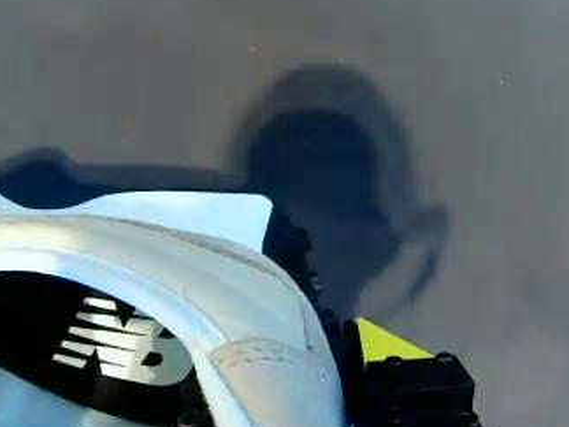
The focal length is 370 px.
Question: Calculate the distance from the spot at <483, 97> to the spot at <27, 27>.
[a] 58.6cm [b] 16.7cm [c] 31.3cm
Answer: c

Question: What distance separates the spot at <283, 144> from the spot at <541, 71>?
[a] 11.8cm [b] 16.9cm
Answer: b

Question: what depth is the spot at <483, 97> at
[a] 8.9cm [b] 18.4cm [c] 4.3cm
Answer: b

